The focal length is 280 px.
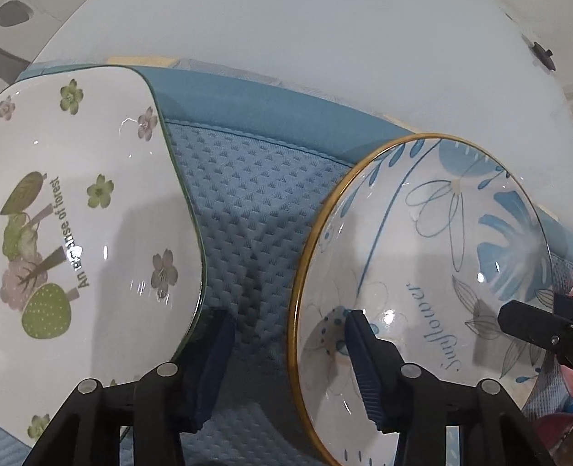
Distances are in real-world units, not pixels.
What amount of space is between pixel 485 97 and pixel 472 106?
0.065 feet

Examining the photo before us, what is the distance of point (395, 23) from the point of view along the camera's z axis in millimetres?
195

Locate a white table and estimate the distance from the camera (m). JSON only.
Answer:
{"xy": [290, 31], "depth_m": 0.193}

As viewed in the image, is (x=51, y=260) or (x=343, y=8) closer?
(x=51, y=260)

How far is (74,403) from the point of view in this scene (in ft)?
0.159

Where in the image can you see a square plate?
[62, 250]

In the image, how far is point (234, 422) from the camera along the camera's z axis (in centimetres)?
17.2

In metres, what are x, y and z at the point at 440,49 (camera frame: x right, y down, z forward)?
(0.152, -0.186, 0.204)

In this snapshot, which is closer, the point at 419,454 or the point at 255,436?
the point at 419,454

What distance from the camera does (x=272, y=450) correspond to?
170 mm

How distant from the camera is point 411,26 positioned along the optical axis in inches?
7.87

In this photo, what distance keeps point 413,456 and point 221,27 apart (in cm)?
28.1

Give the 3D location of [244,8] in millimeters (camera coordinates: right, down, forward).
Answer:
(-35, -184, 174)

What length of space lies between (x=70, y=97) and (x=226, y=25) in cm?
13.9

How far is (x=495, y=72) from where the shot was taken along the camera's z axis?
0.747 feet

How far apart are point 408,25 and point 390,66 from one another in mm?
58

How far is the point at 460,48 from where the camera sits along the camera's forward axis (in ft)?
0.712

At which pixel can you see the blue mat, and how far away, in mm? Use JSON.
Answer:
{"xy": [245, 222], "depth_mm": 210}

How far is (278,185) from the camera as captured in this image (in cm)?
21.8

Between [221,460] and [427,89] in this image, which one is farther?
[427,89]
